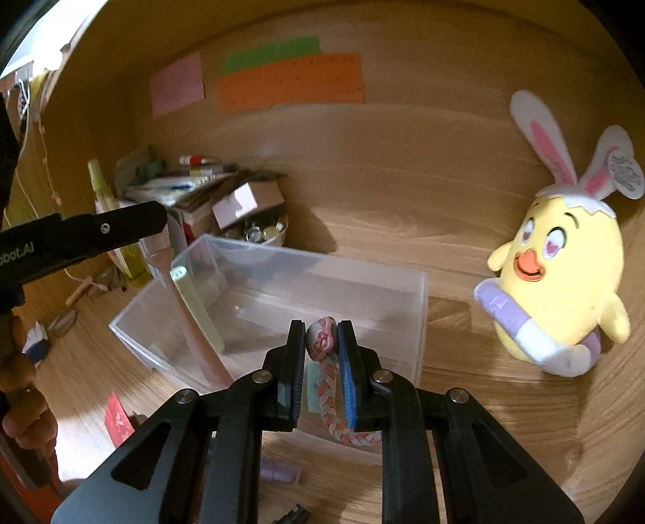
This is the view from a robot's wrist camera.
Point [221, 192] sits 28.6 centimetres from the camera.
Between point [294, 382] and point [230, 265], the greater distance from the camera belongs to point [230, 265].
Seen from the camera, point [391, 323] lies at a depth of 25.7 centimetres.
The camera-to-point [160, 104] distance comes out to 31.5 centimetres.
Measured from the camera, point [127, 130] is 34.7 centimetres away.
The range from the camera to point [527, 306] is 15.4 centimetres.
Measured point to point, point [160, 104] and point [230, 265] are 34.5 centimetres apart.
